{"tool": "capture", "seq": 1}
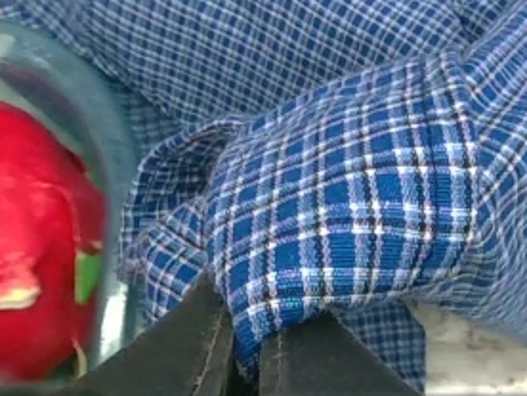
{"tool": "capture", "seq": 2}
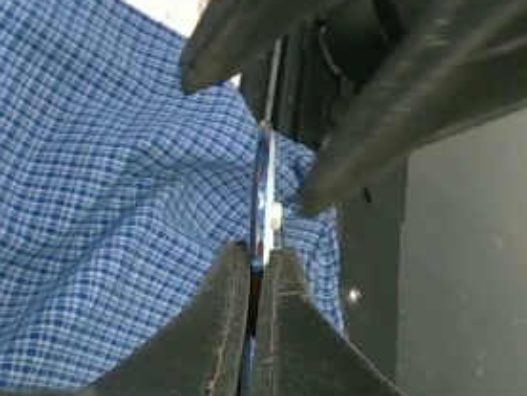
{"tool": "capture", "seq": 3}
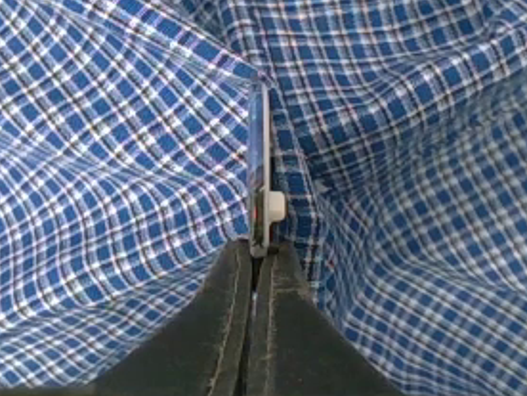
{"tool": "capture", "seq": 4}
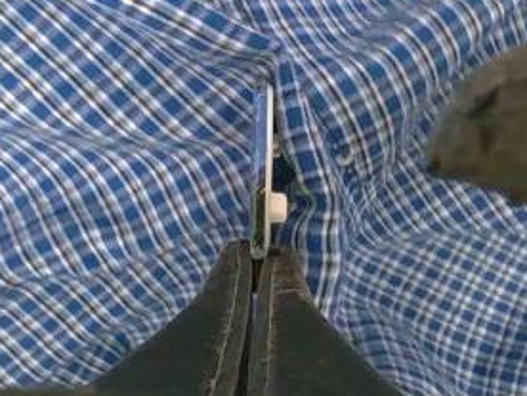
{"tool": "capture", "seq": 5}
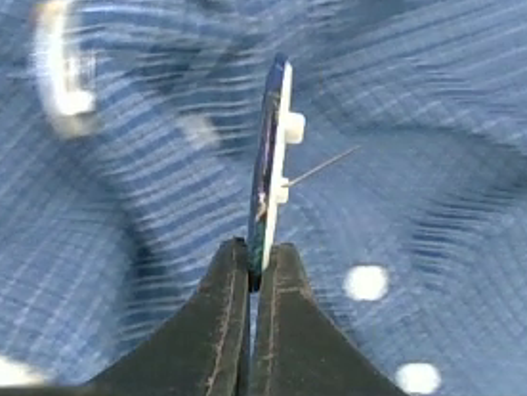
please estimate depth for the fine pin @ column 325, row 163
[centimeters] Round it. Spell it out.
twenty-nine centimetres

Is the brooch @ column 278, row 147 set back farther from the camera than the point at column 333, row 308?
no

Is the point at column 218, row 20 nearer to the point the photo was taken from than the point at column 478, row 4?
yes

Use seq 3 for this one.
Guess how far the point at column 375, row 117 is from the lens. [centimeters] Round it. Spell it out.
nineteen centimetres

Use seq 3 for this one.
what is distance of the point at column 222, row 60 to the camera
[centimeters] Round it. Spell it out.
eighteen centimetres

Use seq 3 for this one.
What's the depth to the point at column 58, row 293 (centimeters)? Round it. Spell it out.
twenty-one centimetres

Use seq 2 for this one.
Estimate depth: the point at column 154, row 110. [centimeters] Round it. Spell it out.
forty-two centimetres

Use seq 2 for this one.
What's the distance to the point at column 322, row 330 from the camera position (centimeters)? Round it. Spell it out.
ten centimetres

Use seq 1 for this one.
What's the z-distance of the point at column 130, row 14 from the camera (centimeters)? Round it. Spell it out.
twenty-nine centimetres

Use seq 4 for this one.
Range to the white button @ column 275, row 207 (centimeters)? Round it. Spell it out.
fifteen centimetres

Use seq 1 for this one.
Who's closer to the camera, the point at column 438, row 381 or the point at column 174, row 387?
the point at column 174, row 387

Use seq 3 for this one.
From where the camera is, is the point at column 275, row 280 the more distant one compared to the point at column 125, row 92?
no

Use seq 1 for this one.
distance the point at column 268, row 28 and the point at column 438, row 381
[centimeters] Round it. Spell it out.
eighteen centimetres

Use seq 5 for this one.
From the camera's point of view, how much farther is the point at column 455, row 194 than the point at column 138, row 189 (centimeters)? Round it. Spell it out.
eight centimetres

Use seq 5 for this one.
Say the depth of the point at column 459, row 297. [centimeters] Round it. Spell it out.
thirty-two centimetres

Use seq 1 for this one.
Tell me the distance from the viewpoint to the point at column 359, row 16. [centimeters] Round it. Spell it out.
twenty-seven centimetres

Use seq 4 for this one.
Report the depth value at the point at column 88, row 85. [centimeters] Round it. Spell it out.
twenty centimetres

